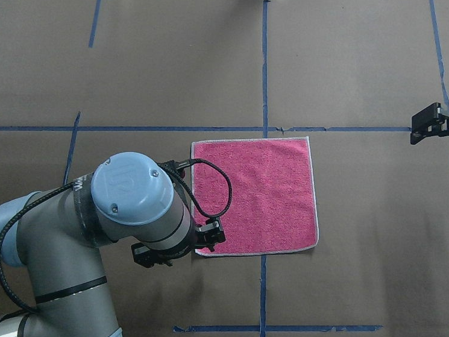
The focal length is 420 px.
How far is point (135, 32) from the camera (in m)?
0.980
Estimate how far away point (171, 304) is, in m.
0.768
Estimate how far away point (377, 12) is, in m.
1.015
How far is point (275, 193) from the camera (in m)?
0.842
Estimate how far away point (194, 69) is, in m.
0.945
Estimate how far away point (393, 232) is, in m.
0.821
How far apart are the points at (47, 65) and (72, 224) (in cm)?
65.4
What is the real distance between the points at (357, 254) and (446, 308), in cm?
18.4
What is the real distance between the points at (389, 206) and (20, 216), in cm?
63.7
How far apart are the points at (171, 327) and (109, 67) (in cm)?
57.9
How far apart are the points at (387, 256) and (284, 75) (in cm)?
44.9
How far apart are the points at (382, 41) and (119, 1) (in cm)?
63.2
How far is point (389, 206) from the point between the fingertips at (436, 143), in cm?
16.5
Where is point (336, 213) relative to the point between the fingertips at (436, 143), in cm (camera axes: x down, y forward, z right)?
13.0, 9.7, -15.9
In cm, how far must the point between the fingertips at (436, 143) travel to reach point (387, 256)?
22.9
